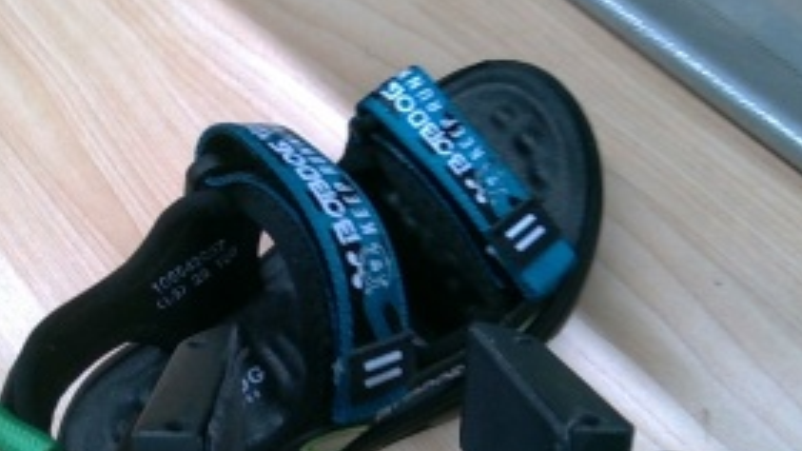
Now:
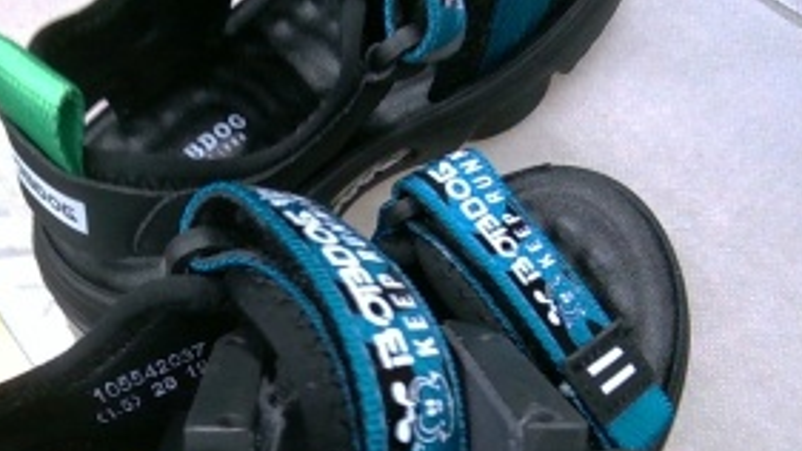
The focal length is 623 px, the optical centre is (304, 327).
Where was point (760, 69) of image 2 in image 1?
out of view
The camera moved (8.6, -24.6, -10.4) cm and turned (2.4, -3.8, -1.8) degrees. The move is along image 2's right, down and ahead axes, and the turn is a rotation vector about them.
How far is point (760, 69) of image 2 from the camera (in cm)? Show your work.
Match in image 1: out of view, so can't triangulate
Estimated depth ~ 17.1 cm
